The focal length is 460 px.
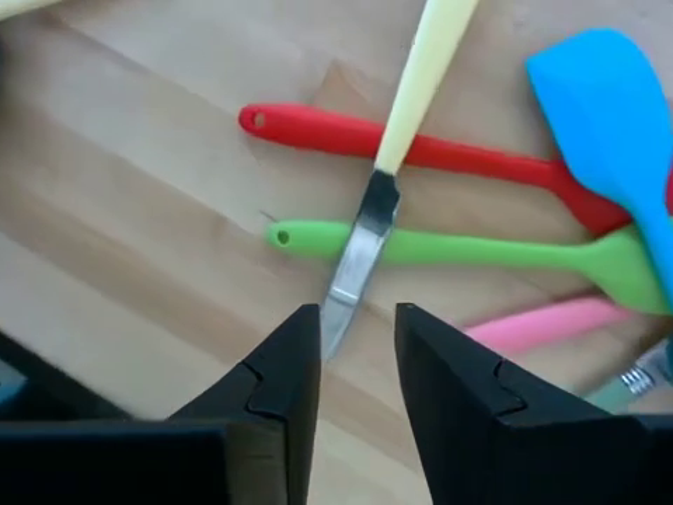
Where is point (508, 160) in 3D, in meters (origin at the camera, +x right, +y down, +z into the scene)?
(0.070, -0.038, 0.190)

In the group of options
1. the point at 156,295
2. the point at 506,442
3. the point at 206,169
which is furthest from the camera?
the point at 156,295

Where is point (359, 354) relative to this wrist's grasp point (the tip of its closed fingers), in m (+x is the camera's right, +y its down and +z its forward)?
(0.004, 0.032, 0.120)

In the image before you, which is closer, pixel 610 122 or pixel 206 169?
pixel 610 122

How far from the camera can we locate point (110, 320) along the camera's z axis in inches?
10.16

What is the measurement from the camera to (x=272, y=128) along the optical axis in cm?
20.4

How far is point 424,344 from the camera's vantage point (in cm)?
8.6

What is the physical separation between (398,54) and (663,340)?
0.542 ft

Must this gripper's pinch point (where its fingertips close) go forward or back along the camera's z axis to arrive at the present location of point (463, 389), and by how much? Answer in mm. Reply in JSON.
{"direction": "back", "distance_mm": 39}

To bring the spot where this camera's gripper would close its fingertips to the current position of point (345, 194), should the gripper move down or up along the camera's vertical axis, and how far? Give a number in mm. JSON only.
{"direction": "up", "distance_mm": 45}

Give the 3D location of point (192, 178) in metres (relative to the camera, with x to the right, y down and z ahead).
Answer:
(-0.071, -0.037, 0.226)

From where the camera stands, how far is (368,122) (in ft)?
0.653

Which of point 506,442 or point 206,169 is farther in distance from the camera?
point 206,169

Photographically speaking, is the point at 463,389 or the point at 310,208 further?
the point at 310,208

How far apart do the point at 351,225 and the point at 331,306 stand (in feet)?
0.137

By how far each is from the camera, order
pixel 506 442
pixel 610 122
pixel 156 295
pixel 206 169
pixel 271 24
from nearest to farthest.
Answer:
pixel 506 442
pixel 610 122
pixel 271 24
pixel 206 169
pixel 156 295

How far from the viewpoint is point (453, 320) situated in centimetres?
21.5

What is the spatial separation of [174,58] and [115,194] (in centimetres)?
7.7

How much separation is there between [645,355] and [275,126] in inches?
7.40

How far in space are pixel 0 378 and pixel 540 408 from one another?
0.331 meters

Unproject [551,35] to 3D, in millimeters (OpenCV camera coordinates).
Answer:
(84, -84, 180)

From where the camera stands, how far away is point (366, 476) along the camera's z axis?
0.806ft

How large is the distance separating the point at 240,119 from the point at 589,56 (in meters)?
0.143

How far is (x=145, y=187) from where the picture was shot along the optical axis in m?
0.233

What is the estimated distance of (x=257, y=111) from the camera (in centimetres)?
20.4

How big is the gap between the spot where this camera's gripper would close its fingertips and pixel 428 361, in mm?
26

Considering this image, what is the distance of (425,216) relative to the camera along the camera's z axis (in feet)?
0.677
